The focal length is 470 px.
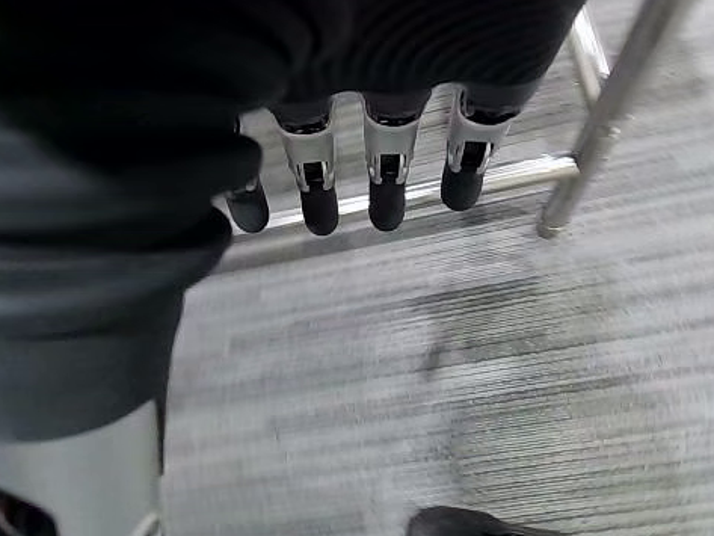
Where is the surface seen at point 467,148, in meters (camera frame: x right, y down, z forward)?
(0.034, -0.037, 0.152)

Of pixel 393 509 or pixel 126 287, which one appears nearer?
pixel 126 287

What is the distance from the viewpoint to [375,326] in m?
0.650

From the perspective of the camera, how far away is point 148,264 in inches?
2.43

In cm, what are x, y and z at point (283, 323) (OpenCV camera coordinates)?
(-10.8, 8.1, 67.9)

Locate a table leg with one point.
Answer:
(639, 47)

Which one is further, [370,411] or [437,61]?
[370,411]

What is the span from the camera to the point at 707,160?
0.626m

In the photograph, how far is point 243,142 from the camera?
0.216ft

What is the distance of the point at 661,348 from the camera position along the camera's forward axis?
1.894 ft

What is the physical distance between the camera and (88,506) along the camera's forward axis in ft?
0.242

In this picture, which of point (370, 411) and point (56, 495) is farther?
point (370, 411)

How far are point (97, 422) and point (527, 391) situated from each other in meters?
0.596

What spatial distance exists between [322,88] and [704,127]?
0.736 m

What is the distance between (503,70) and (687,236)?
0.651m

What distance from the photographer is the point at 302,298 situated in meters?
0.683

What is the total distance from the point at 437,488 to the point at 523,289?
274 millimetres

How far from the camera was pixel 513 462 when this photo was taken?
1.890ft
